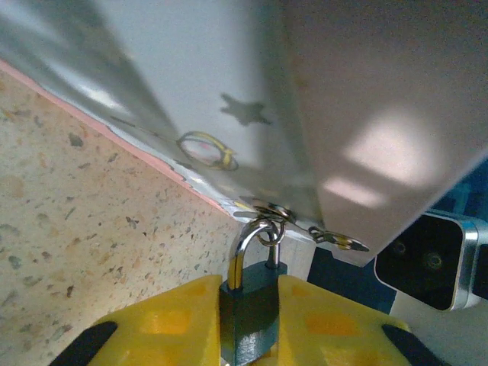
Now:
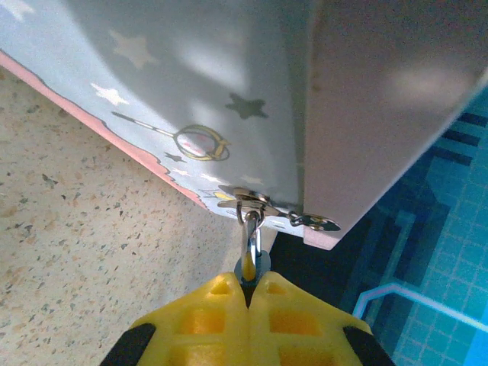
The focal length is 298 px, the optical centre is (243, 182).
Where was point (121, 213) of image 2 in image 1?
[192, 236]
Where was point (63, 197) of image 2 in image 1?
[144, 233]
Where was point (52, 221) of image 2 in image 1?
[137, 258]
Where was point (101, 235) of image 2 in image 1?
[177, 261]
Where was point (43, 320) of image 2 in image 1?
hidden
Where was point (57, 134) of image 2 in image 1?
[134, 176]
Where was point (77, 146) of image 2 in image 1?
[151, 182]
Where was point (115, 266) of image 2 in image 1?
hidden
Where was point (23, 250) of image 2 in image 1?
[117, 290]
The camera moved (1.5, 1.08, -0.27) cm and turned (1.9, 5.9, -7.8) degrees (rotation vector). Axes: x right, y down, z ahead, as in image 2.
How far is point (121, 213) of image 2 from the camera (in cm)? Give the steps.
In image 1: (192, 236)
Lens distortion: small
Corrected for the turn = (192, 236) rotated by (-1.9, -5.9, 7.8) degrees = (152, 238)
Shift in x = 152 - 121 = 31 px
Pixels from centre = 152 - 243 = -91 px
Depth = (focal length × move right - pixels from centre × move ahead) / shift = (298 × 1.5 - (-91) × (-0.27)) / 31 = (447 - 24.57) / 31 = 422.43 / 31 = 13.6 cm
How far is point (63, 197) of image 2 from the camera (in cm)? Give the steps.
In image 1: (144, 233)
Lens distortion: small
Corrected for the turn = (144, 233) rotated by (-1.9, -5.9, 7.8) degrees = (101, 229)
Shift in x = 101 - 63 = 38 px
Pixels from centre = 101 - 243 = -142 px
Depth = (focal length × move right - pixels from centre × move ahead) / shift = (298 × 1.5 - (-142) × (-0.27)) / 38 = (447 - 38.34) / 38 = 408.66 / 38 = 10.8 cm
